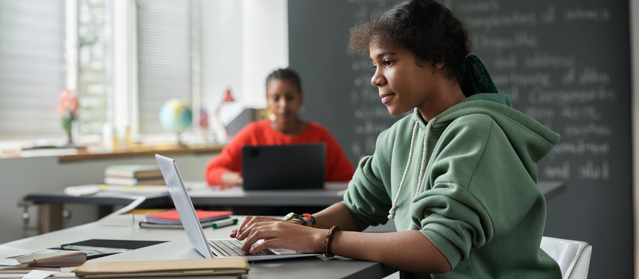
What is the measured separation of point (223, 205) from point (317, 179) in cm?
41

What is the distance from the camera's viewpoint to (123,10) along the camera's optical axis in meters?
4.28

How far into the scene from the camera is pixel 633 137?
125 inches

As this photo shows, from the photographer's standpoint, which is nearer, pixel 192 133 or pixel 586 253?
pixel 586 253

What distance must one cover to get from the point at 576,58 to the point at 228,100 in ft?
8.12

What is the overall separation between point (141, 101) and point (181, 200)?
11.4ft

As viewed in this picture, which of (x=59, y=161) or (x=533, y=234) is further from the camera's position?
(x=59, y=161)

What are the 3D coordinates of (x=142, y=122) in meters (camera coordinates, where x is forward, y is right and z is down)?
(4.48, -1.30, -0.13)

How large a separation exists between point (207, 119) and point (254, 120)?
1.55 ft

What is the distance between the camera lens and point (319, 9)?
3.90m

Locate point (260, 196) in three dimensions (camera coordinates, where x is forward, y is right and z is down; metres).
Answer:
(2.40, -0.23, 0.23)

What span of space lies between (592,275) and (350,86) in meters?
1.75

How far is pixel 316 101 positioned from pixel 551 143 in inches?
107

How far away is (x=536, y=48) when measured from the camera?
3.40 meters

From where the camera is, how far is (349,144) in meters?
3.84

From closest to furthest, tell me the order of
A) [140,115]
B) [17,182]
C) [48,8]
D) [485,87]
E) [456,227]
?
[456,227]
[485,87]
[17,182]
[48,8]
[140,115]

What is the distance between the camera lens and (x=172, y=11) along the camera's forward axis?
4.78 metres

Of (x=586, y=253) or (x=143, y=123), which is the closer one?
(x=586, y=253)

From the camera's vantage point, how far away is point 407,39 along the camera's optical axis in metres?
1.24

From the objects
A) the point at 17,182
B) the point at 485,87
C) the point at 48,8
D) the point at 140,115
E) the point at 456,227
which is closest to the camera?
the point at 456,227

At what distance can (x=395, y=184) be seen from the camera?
56.2 inches

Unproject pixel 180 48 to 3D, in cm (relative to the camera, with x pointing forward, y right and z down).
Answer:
(490, -112, -74)

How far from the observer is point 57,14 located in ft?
12.3
